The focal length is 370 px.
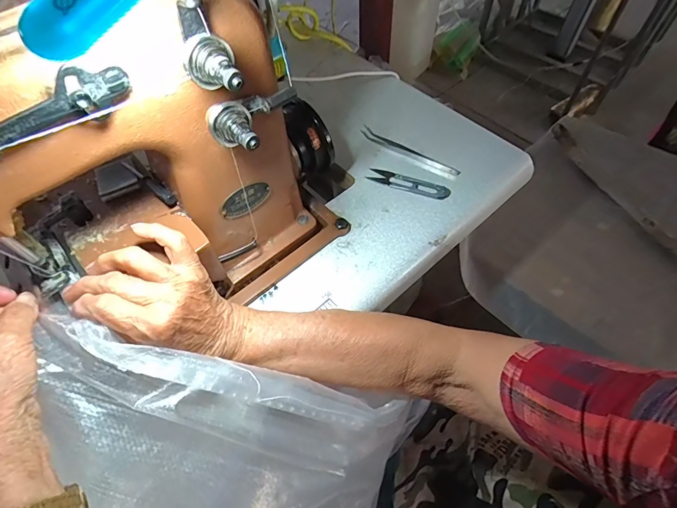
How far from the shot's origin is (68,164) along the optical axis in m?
0.23

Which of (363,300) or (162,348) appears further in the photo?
(363,300)

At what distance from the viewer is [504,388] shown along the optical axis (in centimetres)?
29.4

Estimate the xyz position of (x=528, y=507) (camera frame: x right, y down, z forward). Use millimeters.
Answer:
(217, 290, 428)

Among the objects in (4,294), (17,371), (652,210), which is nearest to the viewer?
(17,371)

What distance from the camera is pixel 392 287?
0.42m

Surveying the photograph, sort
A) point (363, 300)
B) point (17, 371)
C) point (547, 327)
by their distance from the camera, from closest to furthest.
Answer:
point (17, 371) → point (363, 300) → point (547, 327)

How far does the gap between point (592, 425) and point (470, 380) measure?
96 millimetres

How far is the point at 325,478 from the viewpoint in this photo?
12.17 inches

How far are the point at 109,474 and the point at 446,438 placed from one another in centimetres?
46.0

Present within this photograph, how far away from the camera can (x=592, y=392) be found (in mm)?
243

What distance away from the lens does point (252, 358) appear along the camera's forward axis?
1.078 ft

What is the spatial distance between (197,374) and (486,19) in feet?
7.21

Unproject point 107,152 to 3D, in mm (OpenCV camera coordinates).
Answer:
(-152, -66, 245)

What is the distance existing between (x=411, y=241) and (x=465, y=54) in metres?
1.69

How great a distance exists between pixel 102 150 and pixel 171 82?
0.205ft

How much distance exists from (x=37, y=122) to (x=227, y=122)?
0.357ft

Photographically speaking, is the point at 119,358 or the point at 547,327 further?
the point at 547,327

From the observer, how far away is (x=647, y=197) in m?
0.70

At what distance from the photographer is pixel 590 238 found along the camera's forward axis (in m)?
0.64

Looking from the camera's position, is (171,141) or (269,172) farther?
(269,172)

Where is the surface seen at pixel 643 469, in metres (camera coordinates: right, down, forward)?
(0.168, 0.119, 0.206)

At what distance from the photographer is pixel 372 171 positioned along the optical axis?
19.43 inches
